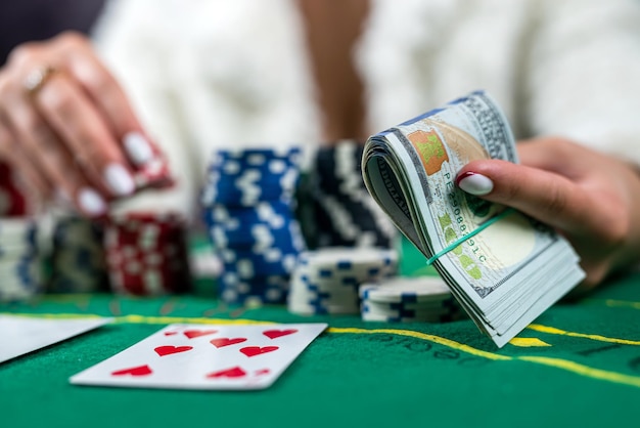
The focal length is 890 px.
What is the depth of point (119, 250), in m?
0.421
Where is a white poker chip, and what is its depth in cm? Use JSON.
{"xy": [349, 257], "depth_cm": 36.1}
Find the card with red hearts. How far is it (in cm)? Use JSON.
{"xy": [204, 356], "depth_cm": 28.3}
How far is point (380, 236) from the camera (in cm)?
41.5
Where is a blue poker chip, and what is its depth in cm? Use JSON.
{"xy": [252, 176], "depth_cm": 38.5}
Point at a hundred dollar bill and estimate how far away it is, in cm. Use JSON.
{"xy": [466, 222], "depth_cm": 29.4}
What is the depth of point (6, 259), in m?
0.418
